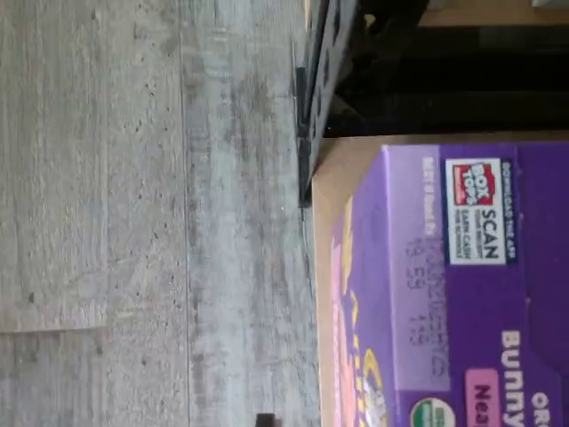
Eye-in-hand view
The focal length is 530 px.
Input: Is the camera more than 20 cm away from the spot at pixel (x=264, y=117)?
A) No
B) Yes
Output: B)
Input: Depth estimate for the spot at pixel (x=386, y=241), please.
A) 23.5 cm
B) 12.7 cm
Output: B)
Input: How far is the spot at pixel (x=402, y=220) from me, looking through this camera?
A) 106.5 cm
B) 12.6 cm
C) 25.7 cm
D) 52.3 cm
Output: B)
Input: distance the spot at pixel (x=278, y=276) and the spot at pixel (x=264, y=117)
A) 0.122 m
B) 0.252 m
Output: A)
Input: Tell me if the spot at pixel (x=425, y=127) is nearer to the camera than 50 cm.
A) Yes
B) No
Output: A)
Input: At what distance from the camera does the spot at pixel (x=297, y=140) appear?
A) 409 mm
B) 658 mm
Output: A)
